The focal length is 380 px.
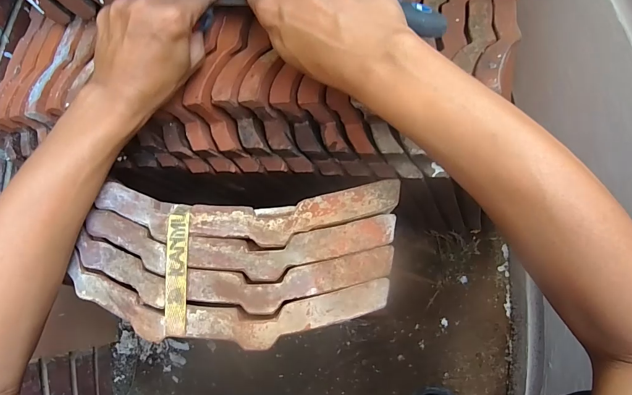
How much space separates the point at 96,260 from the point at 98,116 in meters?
0.105

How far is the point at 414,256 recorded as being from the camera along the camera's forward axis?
0.556 meters

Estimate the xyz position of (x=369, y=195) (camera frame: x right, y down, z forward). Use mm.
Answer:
(36, -2, 259)

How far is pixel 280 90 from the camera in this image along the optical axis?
11.74 inches

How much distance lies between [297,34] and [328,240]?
135 millimetres

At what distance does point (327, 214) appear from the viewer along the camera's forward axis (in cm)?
25.6

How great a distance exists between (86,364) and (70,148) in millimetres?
399

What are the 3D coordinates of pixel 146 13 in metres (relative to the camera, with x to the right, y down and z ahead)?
(-0.108, -0.123, 0.211)

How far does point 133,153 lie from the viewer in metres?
0.324

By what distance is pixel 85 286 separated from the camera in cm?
23.5

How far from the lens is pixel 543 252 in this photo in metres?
0.178

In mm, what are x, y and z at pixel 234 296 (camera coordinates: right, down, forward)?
(-53, 65, 240)

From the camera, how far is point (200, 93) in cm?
28.9

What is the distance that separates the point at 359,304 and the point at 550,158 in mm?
149

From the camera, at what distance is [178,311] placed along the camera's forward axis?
9.21 inches

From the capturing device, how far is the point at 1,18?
0.920ft

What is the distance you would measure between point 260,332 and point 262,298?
0.076 ft
